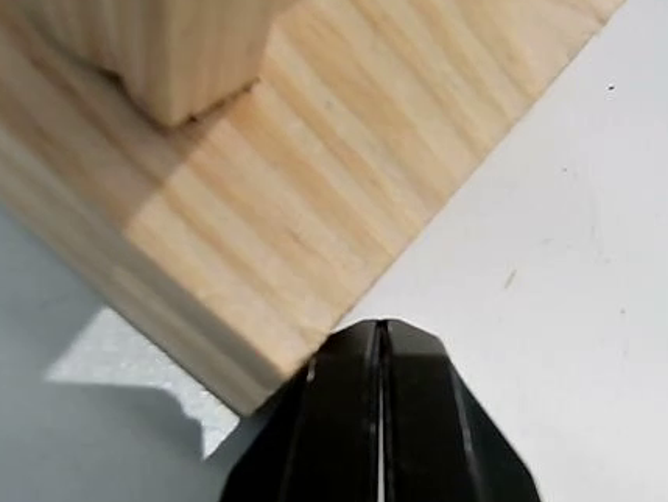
**Question:** Which of the spot at pixel column 335, row 282 and the spot at pixel column 631, row 440 is the camera farther from?
**Answer:** the spot at pixel column 631, row 440

**Question:** How far is the spot at pixel column 232, row 240 from the spot at pixel column 70, row 378? Round it.
**Answer:** 4 cm

**Question:** Tell me the distance between the spot at pixel column 221, row 108 and the spot at pixel column 179, row 378. Round it.
**Answer:** 5 cm

